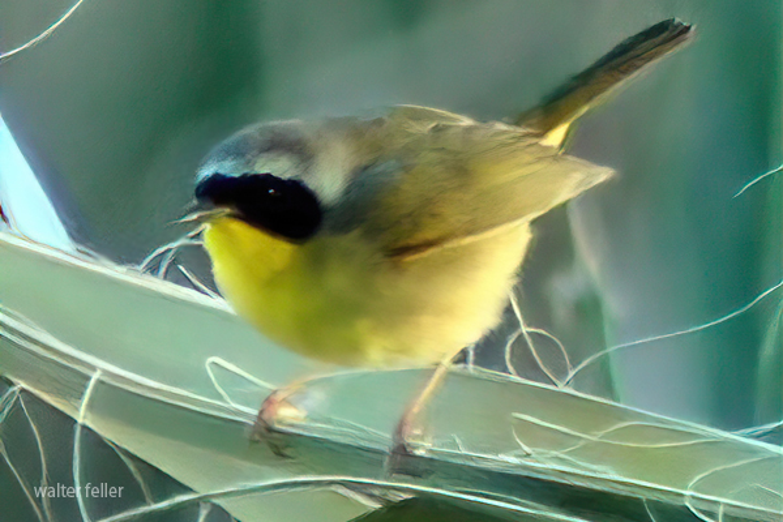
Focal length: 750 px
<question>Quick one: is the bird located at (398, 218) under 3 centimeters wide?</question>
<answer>No.</answer>
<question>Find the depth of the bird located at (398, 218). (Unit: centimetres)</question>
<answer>14.8</answer>
